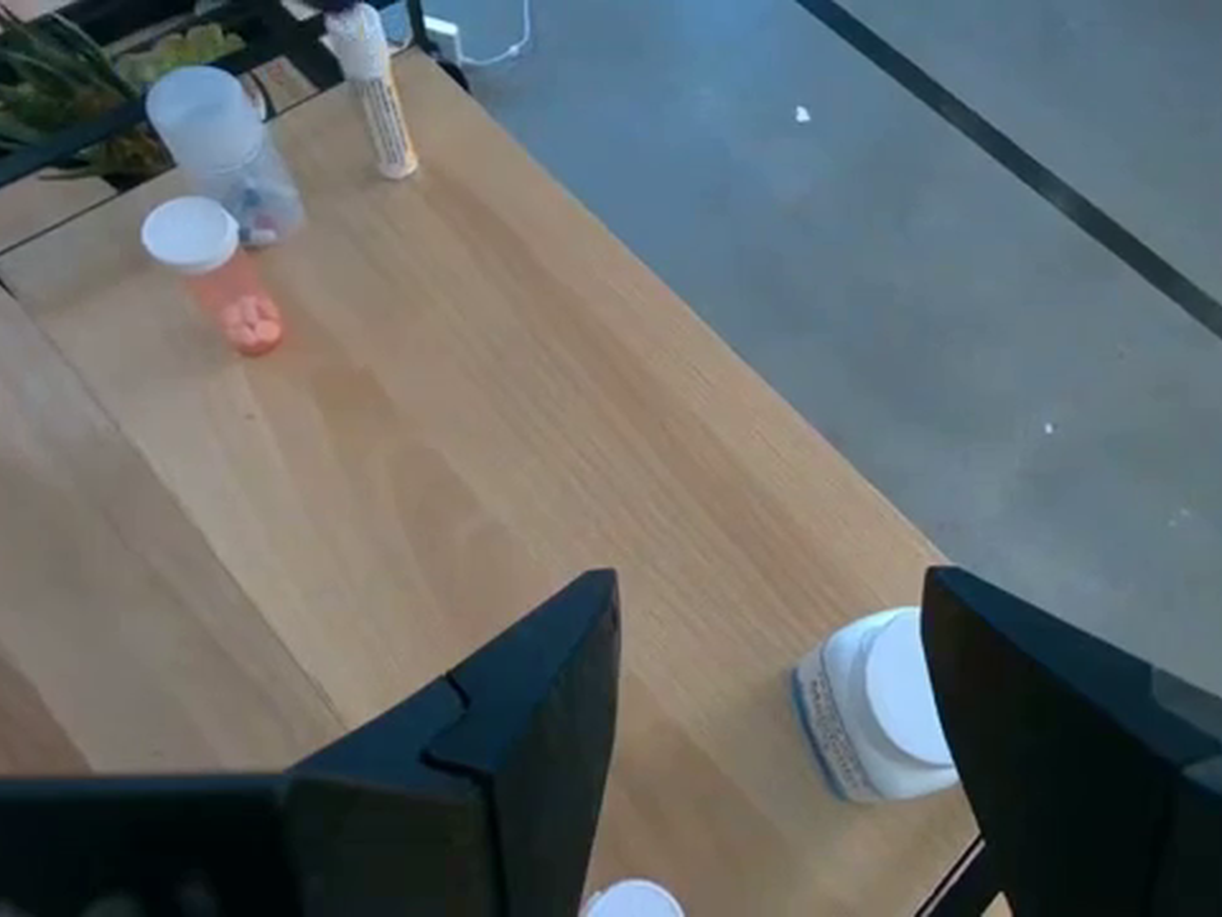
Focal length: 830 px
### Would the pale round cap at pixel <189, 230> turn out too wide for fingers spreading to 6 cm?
No.

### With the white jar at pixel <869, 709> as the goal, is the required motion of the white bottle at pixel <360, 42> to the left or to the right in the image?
right

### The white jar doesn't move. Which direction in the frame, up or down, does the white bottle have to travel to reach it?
down

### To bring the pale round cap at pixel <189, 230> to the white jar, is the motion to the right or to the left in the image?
right

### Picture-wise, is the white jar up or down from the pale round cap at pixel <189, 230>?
down

